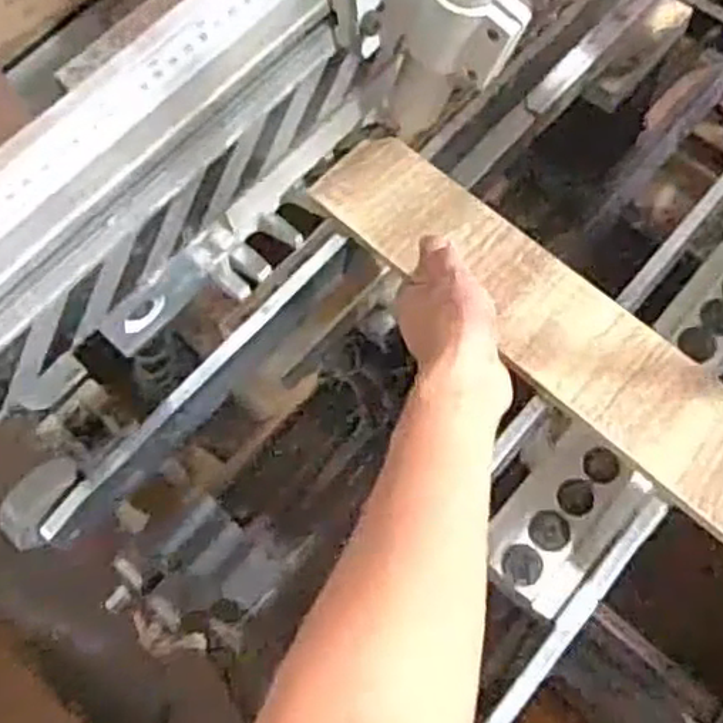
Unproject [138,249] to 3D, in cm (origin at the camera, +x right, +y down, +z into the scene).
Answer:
(-12.3, -6.3, 50.6)

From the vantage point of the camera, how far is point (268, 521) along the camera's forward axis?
1.014m

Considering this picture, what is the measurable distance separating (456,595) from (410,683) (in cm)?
5.9

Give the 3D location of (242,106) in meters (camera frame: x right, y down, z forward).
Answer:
(-0.064, -0.139, 0.485)

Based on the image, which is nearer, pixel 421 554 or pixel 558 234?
pixel 421 554

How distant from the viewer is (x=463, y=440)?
486 mm

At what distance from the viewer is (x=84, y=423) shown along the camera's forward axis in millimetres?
727

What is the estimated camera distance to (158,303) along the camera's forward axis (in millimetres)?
616

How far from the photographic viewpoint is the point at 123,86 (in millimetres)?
417

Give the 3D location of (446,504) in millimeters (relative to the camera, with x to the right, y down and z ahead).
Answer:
(41, 68, 455)

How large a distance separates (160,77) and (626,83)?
2.077 ft

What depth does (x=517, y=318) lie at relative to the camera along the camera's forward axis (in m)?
0.590

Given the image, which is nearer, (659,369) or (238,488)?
(659,369)

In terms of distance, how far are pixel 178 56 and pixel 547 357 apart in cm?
29.2

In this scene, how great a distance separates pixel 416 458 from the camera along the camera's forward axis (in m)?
0.469

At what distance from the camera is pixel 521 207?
45.27 inches

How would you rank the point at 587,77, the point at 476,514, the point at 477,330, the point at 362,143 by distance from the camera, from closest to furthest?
1. the point at 476,514
2. the point at 477,330
3. the point at 362,143
4. the point at 587,77

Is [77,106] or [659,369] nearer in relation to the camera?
[77,106]

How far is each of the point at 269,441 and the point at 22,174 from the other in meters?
0.637

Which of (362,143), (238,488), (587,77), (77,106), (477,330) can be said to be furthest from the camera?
(238,488)

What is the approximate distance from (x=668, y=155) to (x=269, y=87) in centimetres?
96.5

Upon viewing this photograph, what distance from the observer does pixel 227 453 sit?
1.003 metres

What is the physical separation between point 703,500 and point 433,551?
0.200 metres
